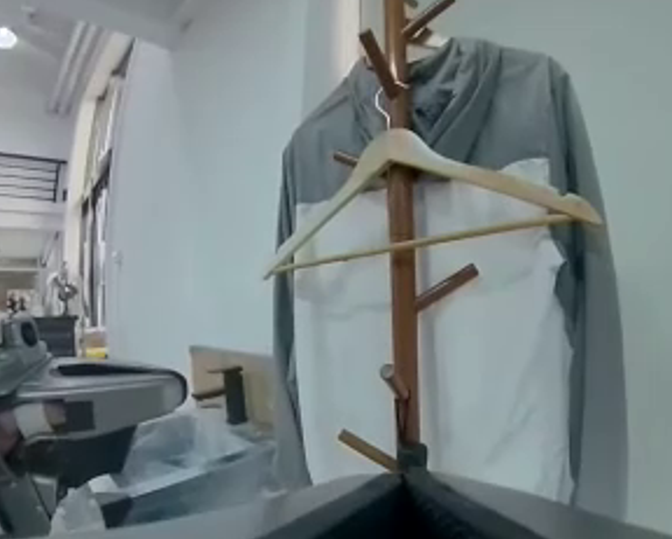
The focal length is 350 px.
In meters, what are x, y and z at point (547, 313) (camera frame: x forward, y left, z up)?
(0.329, -0.222, -0.045)

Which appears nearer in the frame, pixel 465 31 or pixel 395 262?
pixel 395 262

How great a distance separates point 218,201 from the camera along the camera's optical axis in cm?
128.8

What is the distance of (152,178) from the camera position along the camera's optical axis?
6.232ft

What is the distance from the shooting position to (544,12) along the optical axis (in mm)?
673

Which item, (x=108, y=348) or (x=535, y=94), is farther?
(x=108, y=348)

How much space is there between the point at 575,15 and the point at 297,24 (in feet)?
2.68

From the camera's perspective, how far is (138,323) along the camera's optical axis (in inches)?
77.46

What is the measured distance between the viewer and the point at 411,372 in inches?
16.18

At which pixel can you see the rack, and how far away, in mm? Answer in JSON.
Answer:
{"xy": [400, 285], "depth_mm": 424}

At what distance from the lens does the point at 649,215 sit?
0.51 metres

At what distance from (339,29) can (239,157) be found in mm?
551

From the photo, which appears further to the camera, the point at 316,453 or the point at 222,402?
the point at 222,402

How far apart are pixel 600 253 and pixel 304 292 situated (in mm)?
409

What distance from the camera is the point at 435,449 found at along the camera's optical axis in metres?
0.41

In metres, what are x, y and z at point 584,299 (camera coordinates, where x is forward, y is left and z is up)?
(0.300, -0.249, -0.028)

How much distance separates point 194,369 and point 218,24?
1544 millimetres

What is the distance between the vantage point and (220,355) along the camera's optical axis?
1.18 m
